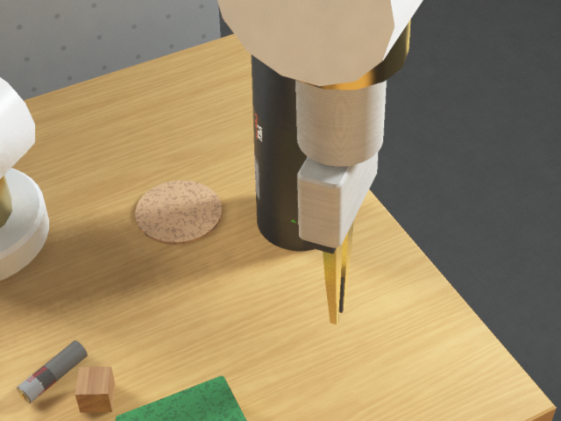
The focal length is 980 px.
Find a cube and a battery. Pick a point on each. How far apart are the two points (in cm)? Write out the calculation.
Cube: at (95, 389), depth ~ 82.4 cm
Battery: at (52, 371), depth ~ 85.0 cm
Offset in the image plane ~ 4.3 cm
Depth offset = 85.0 - 82.4 = 2.6 cm
Straight-line distance = sqrt(offset in the image plane**2 + depth offset**2) = sqrt(4.3**2 + 2.6**2) = 5.0 cm
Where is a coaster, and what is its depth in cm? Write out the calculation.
Pixel: (178, 212)
Edges: (135, 212), (221, 212)
Apparent size = 221 - 135 = 86 px
True size ~ 8.7 cm
Depth = focal length * true size / apparent size = 980 * 8.7 / 86 = 99.1 cm
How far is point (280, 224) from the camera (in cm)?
94.8
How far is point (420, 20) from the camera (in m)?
2.681
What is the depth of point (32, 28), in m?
1.164
